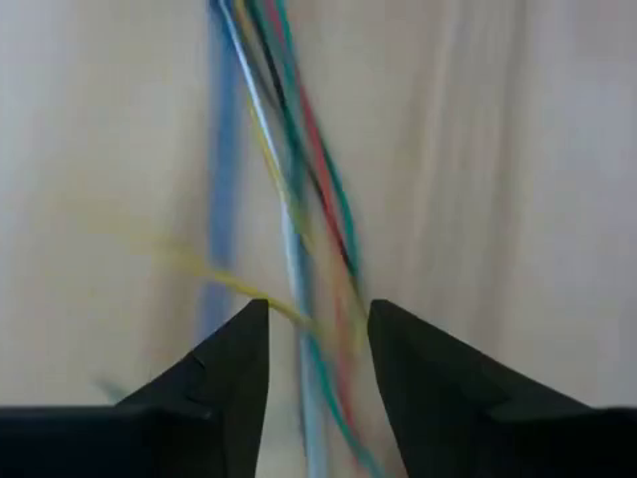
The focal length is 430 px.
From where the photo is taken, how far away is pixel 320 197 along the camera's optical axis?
7.32 inches

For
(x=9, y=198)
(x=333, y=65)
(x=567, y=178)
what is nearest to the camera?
(x=9, y=198)

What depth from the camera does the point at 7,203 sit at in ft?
0.510

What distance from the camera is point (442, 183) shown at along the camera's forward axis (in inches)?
7.85

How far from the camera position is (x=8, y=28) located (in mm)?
157

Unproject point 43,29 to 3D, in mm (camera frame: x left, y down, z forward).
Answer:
(108, -82, 160)

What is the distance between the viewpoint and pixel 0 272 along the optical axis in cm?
15.4

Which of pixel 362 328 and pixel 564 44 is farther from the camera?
pixel 564 44

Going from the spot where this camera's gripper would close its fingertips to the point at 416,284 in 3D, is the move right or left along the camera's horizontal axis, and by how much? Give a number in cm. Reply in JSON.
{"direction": "right", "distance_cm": 4.2}

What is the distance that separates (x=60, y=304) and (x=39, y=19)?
11.3 cm

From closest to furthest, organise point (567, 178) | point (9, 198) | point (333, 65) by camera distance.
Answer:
point (9, 198) < point (333, 65) < point (567, 178)

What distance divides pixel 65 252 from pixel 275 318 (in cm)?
8.8

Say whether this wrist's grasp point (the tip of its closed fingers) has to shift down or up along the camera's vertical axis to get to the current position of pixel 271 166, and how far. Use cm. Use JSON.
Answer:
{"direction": "up", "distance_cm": 5.1}

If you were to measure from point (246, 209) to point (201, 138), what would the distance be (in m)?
0.034

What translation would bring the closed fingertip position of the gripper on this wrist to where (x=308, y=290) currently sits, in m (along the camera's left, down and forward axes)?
(0.005, 0.002, 0.073)

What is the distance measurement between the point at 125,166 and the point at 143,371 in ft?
0.270

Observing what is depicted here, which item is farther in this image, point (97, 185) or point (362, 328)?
point (362, 328)

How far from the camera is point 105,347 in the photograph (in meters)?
0.163

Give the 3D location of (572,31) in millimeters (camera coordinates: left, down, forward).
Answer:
(-121, -100, 216)

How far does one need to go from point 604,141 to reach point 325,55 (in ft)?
0.469

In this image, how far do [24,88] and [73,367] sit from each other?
0.363 ft

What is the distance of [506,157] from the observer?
8.15 inches

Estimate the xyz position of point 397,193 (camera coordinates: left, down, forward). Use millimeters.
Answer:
(-34, -20, 194)

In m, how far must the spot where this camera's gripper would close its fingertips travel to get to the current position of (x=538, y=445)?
0.065

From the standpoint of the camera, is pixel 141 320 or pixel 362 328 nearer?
pixel 141 320

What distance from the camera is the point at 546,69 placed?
0.213 meters

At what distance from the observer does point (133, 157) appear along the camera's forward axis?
0.548ft
